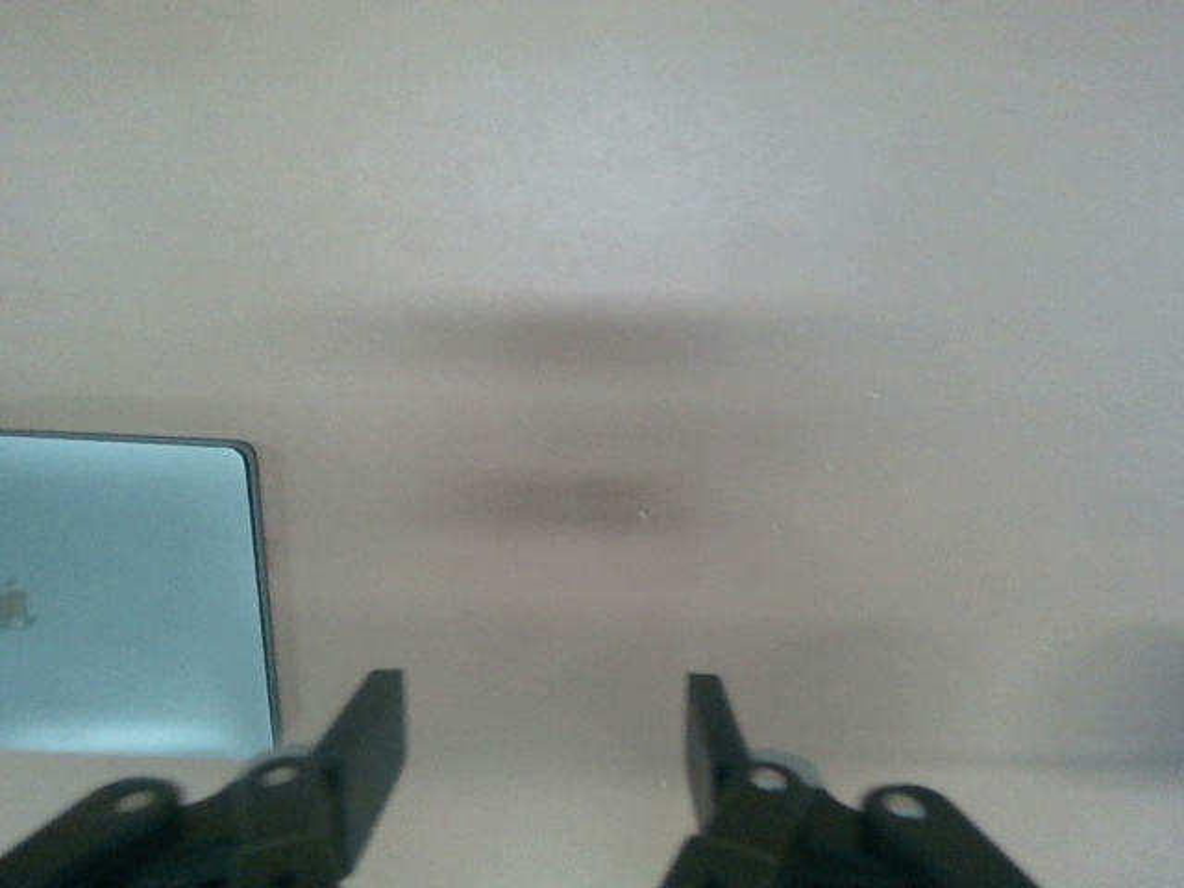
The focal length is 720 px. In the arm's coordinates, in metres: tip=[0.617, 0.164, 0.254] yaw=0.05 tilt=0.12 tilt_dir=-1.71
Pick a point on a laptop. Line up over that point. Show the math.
Laptop: pixel (134, 591)
Going straight down, the gripper lands at: (583, 445)
Error right in the picture ~ -0.274 m
Error up in the picture ~ -0.086 m
Picture right, in the arm's axes = (cos(yaw), sin(yaw)) = (cos(0.05), sin(0.05)) = (0.999, 0.050)
Picture up, in the arm's axes = (-sin(yaw), cos(yaw)) = (-0.050, 0.999)
Move = error right * picture right + error up * picture up = -0.274 * (0.999, 0.050) + (-0.086) * (-0.050, 0.999) = (-0.269, -0.100) m
Target = tip + move = (0.617, 0.164) + (-0.269, -0.100) = (0.348, 0.064) m
Length of the move = sqrt((-0.269)**2 + (-0.100)**2) = 0.287 m
Already lined up (within 0.02 m)? 0.287 >= 0.02, so no
